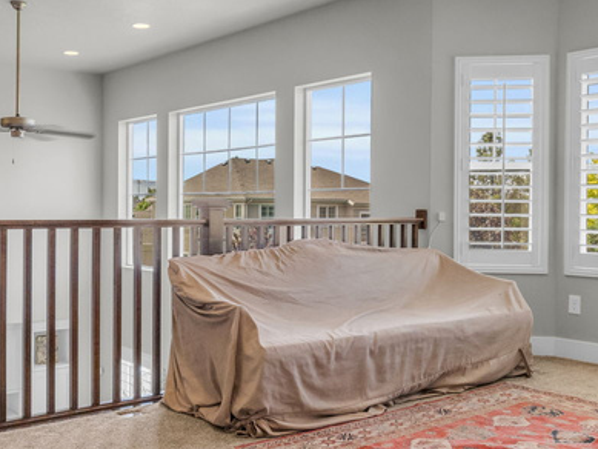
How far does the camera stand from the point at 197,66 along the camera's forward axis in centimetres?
704

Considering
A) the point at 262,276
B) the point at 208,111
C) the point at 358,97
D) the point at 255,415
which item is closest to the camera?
the point at 255,415

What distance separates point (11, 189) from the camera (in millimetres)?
7445

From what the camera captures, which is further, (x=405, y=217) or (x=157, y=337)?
(x=405, y=217)

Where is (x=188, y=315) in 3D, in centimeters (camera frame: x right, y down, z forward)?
(-57, 46, 354)

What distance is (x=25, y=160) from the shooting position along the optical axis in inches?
297

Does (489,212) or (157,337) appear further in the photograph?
(489,212)

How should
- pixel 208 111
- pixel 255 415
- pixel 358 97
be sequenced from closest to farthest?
pixel 255 415 < pixel 358 97 < pixel 208 111

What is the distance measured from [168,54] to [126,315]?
289 centimetres

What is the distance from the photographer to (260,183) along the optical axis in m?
6.53

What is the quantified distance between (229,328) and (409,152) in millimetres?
2402

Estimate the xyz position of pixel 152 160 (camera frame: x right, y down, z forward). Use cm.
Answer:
(-163, -70, 773)

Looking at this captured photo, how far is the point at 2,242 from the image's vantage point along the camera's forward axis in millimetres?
3189

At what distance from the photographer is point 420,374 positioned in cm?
384

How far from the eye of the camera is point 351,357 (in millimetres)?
3504

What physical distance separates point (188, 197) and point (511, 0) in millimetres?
3685

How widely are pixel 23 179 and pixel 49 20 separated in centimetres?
222

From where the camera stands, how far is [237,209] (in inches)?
265

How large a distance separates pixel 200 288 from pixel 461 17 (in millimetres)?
2791

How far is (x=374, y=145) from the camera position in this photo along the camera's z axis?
5461 millimetres

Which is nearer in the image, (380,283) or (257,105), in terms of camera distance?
(380,283)

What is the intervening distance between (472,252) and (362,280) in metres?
1.22

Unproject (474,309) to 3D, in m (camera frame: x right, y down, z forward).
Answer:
(0.98, 0.49, 4.26)
